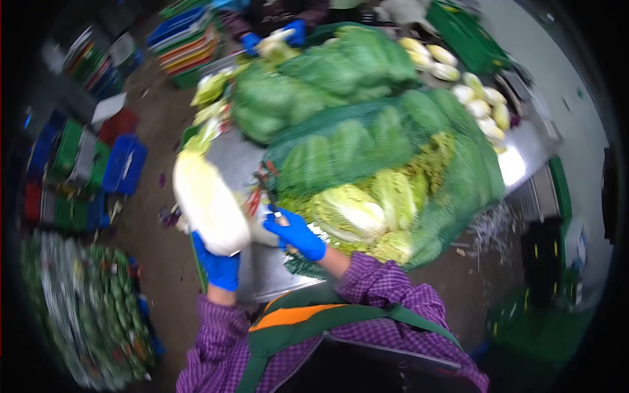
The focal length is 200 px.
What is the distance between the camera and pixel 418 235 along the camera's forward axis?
1.306 ft

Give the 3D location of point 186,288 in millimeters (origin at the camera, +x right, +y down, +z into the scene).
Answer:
(-1011, 762, 1261)

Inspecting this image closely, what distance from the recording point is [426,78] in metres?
0.75

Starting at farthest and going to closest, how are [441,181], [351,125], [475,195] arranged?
[351,125], [441,181], [475,195]

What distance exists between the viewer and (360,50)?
0.52 meters

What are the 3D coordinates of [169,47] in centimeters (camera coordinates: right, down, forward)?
(-150.8, -154.6, 128.1)

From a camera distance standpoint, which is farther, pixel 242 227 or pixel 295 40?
pixel 295 40

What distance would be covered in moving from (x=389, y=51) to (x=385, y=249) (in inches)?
25.25

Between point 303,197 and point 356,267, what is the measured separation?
28.6 cm

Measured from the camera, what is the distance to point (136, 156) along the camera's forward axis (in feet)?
4.40

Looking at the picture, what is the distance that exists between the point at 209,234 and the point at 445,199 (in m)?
0.50

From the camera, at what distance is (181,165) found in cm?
29.4

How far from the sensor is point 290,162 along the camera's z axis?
2.041 ft

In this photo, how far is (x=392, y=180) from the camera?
0.51 m

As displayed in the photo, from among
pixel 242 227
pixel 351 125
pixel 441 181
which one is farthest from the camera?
pixel 351 125

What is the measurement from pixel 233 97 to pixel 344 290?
0.65m

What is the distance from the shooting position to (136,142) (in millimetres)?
1396

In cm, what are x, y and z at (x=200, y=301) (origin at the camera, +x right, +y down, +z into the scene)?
(-21.4, 20.7, 30.3)

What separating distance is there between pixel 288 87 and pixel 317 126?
6.27 inches

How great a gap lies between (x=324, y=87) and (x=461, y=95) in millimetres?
701

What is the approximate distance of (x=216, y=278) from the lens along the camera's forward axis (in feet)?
1.07

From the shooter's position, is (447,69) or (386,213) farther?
(447,69)

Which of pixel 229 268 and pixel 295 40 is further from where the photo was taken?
pixel 295 40
